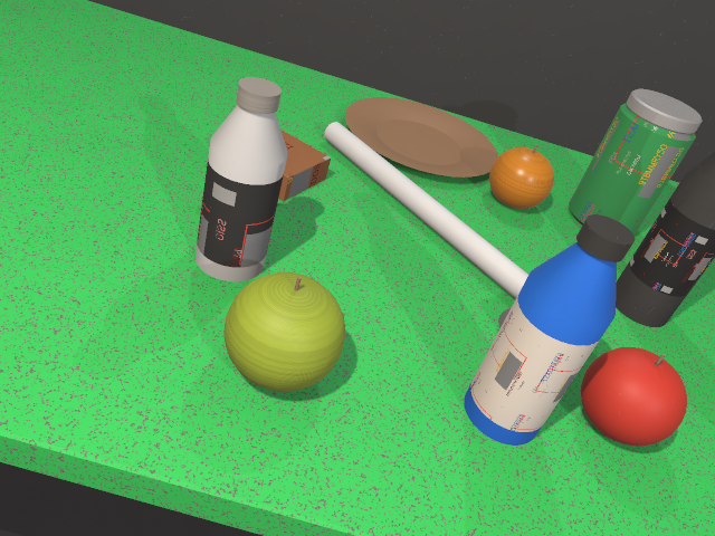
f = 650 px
Question: How far away does the point at column 177, row 396 sit from the point where this was shot? Reply in plain English.
Answer: Close to 416 mm.

Question: Is the camera closer to the hammer at column 430, row 211 than to the bottle at column 242, row 184? Reply YES or NO.
Answer: NO

Question: What's the z-distance of the jar at column 636, row 159 from the camera? Reply in plain English.
Answer: Roughly 686 mm.

Question: Is the point at column 602, row 212 nearer to the camera than the point at column 211, row 242, or the other way round? Reply in plain English.
Answer: The point at column 211, row 242, it seems.

Question: Compared with the point at column 398, row 211, is the point at column 537, row 522 closer to the camera? Reply YES or NO.
Answer: YES

Question: Please tell me the depth of the point at column 687, row 242 as seen from the camera. Reply in plain English.
Answer: Roughly 568 mm from the viewpoint.

